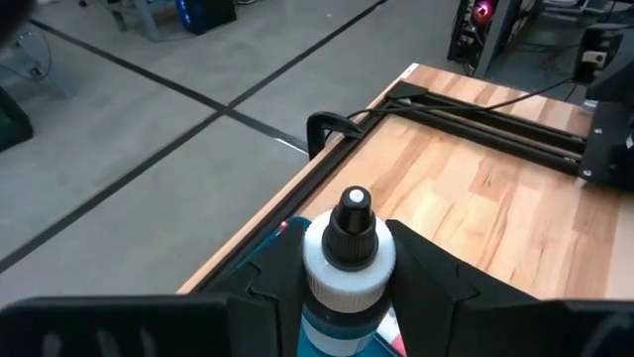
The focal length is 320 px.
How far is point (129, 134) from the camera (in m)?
2.01
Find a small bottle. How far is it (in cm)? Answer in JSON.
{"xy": [349, 241], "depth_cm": 7.9}
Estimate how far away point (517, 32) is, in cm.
208.4
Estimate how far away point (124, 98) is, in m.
2.31
